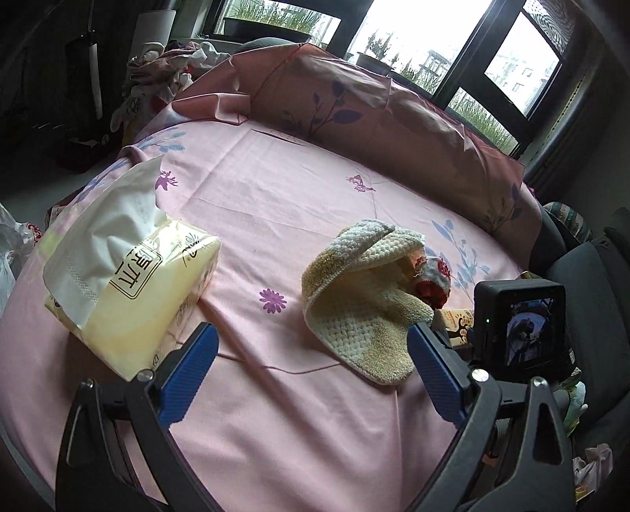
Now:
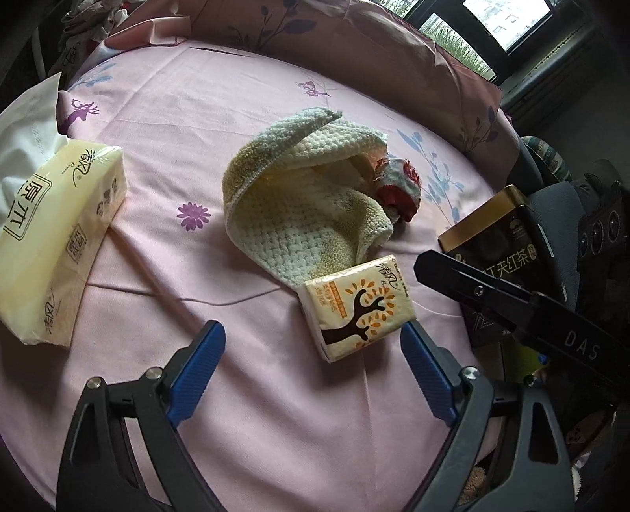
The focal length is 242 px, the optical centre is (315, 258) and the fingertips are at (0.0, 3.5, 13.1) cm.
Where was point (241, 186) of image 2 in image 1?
[321, 285]
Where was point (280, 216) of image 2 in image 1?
[341, 308]
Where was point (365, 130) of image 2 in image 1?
[409, 235]
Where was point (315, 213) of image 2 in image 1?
[369, 306]
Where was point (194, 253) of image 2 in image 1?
[274, 332]
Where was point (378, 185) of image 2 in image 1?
[416, 280]
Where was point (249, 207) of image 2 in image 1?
[321, 300]
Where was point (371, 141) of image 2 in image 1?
[413, 246]
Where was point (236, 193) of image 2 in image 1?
[316, 290]
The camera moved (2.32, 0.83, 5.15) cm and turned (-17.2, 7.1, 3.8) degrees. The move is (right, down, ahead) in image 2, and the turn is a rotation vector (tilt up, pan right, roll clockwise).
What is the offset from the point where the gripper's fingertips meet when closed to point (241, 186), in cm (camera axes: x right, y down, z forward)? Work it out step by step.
Match in image 1: (321, 285)
Lens distortion: too large to triangulate
Depth ≈ 13.6 cm
Right of the camera ≈ -4.4 cm
Down from the camera ≈ -4.3 cm
Offset = (right, down, depth) - fingertips = (-4.4, -4.3, 13.6) - (0.0, 3.5, 13.1) = (-4.4, -7.8, 0.5) cm
Would the fingertips close on that exact spot? no
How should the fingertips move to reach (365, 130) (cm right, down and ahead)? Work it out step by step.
Match in image 1: (409, 235)
Lens distortion: too large to triangulate
Depth ≈ 17.5 cm
Right of the camera ≈ 4.1 cm
Down from the camera ≈ -10.4 cm
Offset = (right, down, depth) - fingertips = (4.1, -10.4, 17.5) - (0.0, 3.5, 13.1) = (4.1, -13.9, 4.4) cm
Would the fingertips close on that exact spot? no
